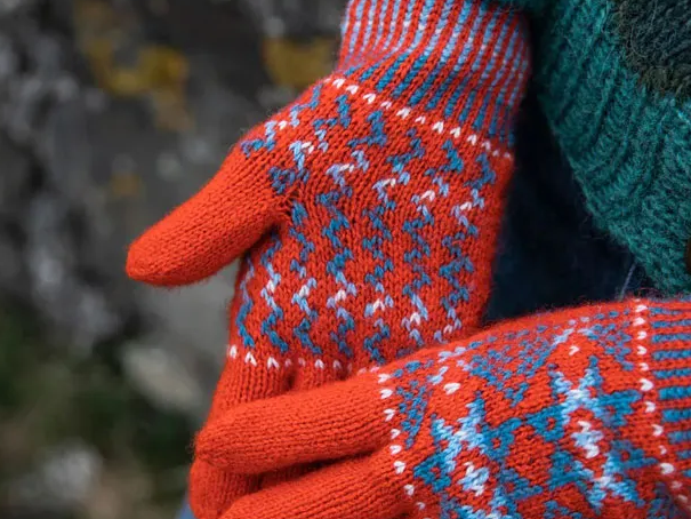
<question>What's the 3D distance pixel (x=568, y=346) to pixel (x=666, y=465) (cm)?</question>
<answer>about 5.8 centimeters</answer>
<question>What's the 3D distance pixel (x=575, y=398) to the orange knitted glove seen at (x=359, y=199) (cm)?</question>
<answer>about 12.4 centimeters</answer>
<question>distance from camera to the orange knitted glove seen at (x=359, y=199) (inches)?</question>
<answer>about 25.5 inches</answer>
